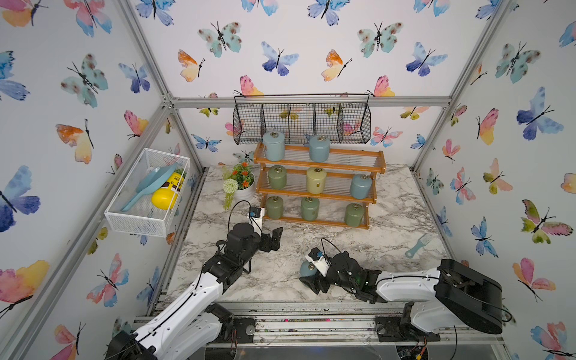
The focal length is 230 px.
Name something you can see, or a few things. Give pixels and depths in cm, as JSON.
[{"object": "yellow canister", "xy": [316, 176], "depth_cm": 88.1}, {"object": "teal dustpan scoop", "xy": [153, 181], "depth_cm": 68.7}, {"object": "white pot with flowers", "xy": [240, 187], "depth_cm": 101.1}, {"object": "yellow bottle", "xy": [165, 197], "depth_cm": 70.8}, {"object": "wooden three-tier shelf", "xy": [338, 191], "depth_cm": 96.9}]
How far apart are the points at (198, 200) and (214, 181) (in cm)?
13.2
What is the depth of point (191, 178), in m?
1.206
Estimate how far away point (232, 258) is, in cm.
60.6
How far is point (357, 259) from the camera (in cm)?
91.6
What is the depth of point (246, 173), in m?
1.006
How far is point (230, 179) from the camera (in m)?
0.968
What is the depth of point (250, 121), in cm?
100.6
